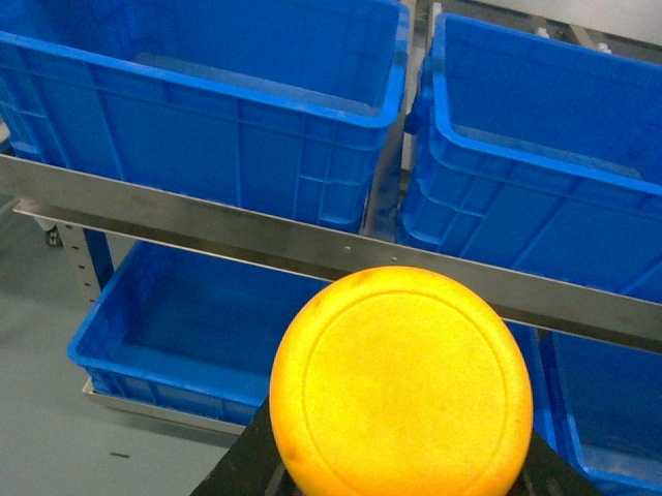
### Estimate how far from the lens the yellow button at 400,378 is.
6.7 centimetres

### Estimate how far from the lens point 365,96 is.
64.7 centimetres

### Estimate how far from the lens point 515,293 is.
48.8 centimetres

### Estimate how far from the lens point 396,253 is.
46.7 centimetres

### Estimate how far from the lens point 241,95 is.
35.0 centimetres

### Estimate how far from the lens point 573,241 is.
42.9 centimetres

